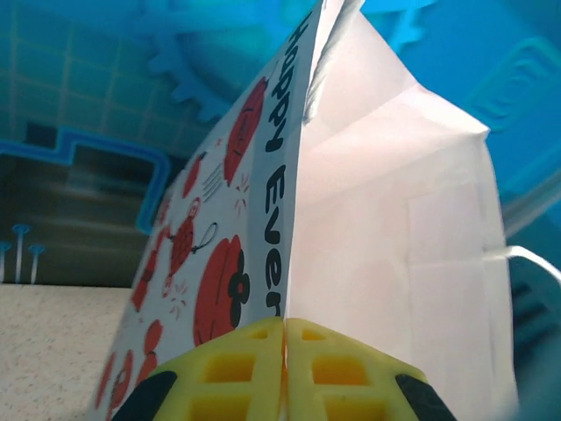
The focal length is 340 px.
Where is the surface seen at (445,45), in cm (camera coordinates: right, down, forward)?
(18.8, -18.7, 38.4)

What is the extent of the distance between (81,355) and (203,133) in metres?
0.359

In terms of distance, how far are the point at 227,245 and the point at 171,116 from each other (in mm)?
277

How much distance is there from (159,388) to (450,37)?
44.4 cm

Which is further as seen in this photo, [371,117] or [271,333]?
[371,117]

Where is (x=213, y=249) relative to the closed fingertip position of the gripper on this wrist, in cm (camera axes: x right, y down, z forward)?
(-2.9, -1.8, 5.1)

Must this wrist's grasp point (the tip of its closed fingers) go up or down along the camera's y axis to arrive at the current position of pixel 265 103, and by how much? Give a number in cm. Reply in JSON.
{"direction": "up", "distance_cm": 8.0}

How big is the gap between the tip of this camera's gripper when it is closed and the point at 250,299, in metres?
0.017

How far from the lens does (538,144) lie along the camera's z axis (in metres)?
0.563

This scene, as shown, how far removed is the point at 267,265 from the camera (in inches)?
4.02

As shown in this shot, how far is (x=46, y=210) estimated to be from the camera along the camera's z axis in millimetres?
414

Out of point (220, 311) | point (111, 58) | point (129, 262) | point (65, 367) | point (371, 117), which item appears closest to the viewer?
point (220, 311)

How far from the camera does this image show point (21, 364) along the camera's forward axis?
17.15 inches

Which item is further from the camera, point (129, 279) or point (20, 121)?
point (129, 279)

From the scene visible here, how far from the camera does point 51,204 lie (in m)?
0.410

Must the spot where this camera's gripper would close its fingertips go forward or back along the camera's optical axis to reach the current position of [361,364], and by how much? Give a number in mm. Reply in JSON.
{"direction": "back", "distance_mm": 25}

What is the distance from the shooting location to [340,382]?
0.071m

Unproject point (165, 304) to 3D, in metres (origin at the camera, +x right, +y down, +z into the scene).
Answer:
(-0.057, 0.047, 0.169)

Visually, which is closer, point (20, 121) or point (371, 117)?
point (371, 117)

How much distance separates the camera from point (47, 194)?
398 millimetres

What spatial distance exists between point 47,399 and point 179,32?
463mm

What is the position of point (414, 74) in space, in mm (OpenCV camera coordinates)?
(159, -161, 404)

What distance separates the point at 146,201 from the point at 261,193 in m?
0.367

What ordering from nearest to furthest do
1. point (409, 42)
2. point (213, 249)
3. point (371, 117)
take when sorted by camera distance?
point (213, 249) → point (371, 117) → point (409, 42)

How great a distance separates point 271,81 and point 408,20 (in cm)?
28.4

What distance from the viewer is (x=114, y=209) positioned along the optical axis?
1.450 feet

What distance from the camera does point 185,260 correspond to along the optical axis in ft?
0.546
